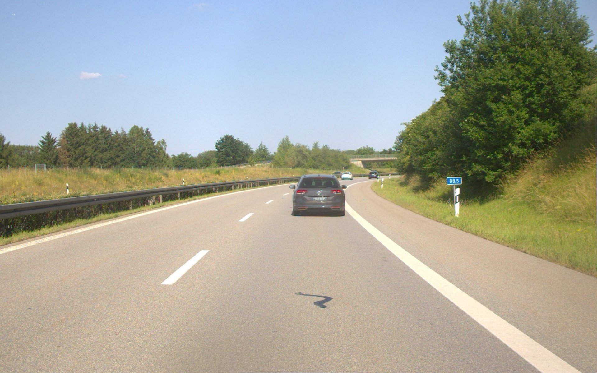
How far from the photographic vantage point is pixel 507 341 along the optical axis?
9.50 meters

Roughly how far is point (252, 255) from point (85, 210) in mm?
14748

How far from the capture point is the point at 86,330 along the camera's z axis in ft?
32.4

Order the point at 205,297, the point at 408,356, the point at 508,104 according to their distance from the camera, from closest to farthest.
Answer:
the point at 408,356 < the point at 205,297 < the point at 508,104

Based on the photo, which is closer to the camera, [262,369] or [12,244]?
[262,369]

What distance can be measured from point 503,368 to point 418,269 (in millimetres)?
8082

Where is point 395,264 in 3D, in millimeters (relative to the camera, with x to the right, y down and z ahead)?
(1577, 1301, 17006)

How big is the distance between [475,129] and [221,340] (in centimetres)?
4008

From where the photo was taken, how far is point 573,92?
4373 cm

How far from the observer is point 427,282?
1449 centimetres

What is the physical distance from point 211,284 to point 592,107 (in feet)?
117

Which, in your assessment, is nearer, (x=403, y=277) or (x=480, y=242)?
(x=403, y=277)

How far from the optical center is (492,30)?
4659 cm

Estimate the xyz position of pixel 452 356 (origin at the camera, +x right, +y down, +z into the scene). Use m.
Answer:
(1.28, 1.42, 8.74)

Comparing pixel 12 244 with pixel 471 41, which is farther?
pixel 471 41

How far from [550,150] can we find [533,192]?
5.61 metres

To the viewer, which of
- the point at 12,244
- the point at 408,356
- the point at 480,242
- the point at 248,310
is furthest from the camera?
the point at 480,242

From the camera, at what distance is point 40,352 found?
29.0 ft

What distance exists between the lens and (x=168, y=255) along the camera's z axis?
18518 mm

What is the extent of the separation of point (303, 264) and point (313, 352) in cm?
824

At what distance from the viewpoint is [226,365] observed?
8233 mm

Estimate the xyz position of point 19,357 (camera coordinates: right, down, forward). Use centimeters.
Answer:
(-223, 140, 858)

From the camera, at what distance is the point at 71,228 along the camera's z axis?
26389 millimetres
